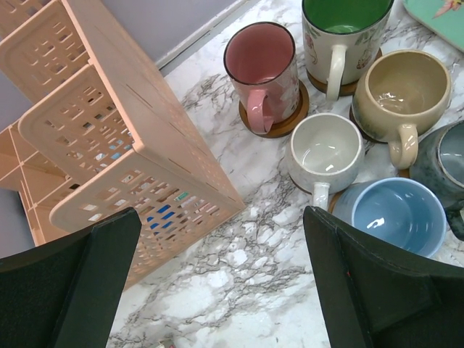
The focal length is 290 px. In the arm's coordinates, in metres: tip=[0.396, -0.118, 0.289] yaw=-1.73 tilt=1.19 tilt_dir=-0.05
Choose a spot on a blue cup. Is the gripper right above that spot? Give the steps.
Blue cup: pixel (396, 210)
Where the gripper would land: (279, 245)
Error right in the picture ≈ 0.153 m
Error up in the picture ≈ 0.039 m
Picture right, in the arm's axes = (cos(yaw), sin(yaw)) = (cos(-1.73), sin(-1.73)) = (-0.159, -0.987)
Picture up, in the arm's axes = (-sin(yaw), cos(yaw)) = (0.987, -0.159)
Move = error right * picture right + error up * picture up = 0.153 * (-0.159, -0.987) + 0.039 * (0.987, -0.159) = (0.014, -0.157) m
Goal = tip + move = (0.396, -0.118) + (0.014, -0.157) = (0.410, -0.275) m
Distance to move = sqrt(0.014^2 + (-0.157)^2) = 0.158 m
Lined up (within 0.02 m)? 0.158 >= 0.02, so no
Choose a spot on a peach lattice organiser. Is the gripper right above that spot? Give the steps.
Peach lattice organiser: pixel (148, 144)
Where the gripper would land: (279, 245)
Error right in the picture ≈ -0.049 m
Error up in the picture ≈ 0.047 m
Picture right, in the arm's axes = (cos(yaw), sin(yaw)) = (cos(-1.73), sin(-1.73)) = (-0.159, -0.987)
Picture up, in the arm's axes = (-sin(yaw), cos(yaw)) = (0.987, -0.159)
Move = error right * picture right + error up * picture up = -0.049 * (-0.159, -0.987) + 0.047 * (0.987, -0.159) = (0.054, 0.041) m
Goal = tip + move = (0.396, -0.118) + (0.054, 0.041) = (0.450, -0.077) m
Distance to move = sqrt(0.054^2 + 0.041^2) = 0.068 m
Lined up (within 0.02 m)? 0.068 >= 0.02, so no
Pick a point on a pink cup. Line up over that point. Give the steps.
Pink cup: pixel (259, 61)
Where the gripper would land: (279, 245)
Error right in the picture ≈ -0.003 m
Error up in the picture ≈ 0.231 m
Picture right, in the arm's axes = (cos(yaw), sin(yaw)) = (cos(-1.73), sin(-1.73)) = (-0.159, -0.987)
Picture up, in the arm's axes = (-sin(yaw), cos(yaw)) = (0.987, -0.159)
Move = error right * picture right + error up * picture up = -0.003 * (-0.159, -0.987) + 0.231 * (0.987, -0.159) = (0.228, -0.034) m
Goal = tip + move = (0.396, -0.118) + (0.228, -0.034) = (0.624, -0.152) m
Distance to move = sqrt(0.228^2 + (-0.034)^2) = 0.231 m
Lined up before moving (within 0.02 m)? 0.231 >= 0.02, so no
